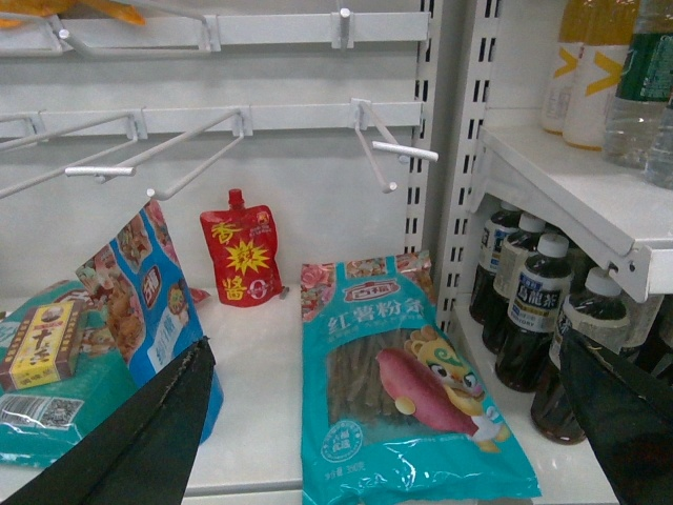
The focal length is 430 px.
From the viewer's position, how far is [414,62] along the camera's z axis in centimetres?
54.0

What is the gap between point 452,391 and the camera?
42.9cm

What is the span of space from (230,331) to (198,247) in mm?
145

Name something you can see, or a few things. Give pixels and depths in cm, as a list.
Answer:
- red pouch (245, 255): 60.2 cm
- teal packet (405, 389): 42.3 cm

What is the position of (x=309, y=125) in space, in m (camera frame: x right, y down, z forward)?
(-0.045, -0.174, 0.541)

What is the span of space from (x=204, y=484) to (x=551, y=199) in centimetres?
41.4

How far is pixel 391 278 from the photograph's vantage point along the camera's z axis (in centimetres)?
61.8

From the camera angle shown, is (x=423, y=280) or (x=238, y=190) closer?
(x=238, y=190)

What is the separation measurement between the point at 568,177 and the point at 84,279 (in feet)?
1.35

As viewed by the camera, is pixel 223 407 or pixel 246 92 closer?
pixel 223 407

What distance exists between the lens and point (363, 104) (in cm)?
52.6

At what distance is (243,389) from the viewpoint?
489 mm

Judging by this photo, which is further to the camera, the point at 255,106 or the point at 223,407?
the point at 255,106

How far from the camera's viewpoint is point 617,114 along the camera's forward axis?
0.41m

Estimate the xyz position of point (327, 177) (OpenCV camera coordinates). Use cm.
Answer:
(-2.5, -12.1, 60.8)

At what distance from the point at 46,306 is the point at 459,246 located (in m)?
0.57

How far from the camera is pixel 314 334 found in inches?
21.62

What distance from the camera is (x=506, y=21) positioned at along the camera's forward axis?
1.709 feet
